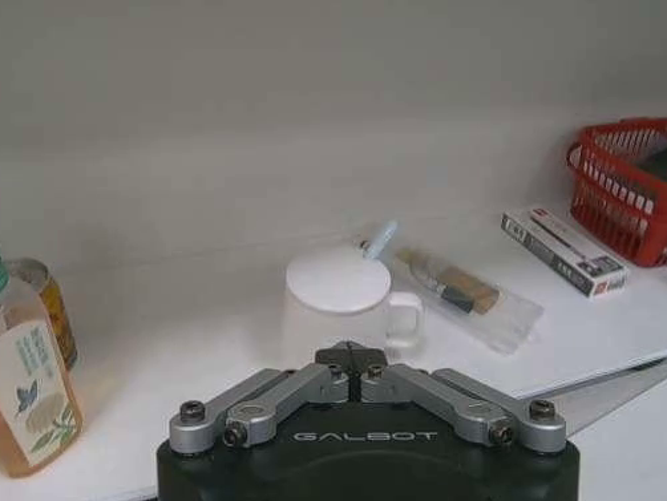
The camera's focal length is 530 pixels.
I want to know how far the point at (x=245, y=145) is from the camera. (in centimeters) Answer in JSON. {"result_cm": 52.7}
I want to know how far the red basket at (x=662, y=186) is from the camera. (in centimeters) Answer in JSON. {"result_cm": 55.3}
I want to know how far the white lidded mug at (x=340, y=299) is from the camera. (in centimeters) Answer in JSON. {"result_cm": 39.5}
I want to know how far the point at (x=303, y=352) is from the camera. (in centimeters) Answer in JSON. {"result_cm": 42.2}
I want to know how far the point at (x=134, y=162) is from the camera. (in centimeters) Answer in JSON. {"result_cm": 49.9}
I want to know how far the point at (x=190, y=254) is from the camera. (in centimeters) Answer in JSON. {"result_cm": 58.1}
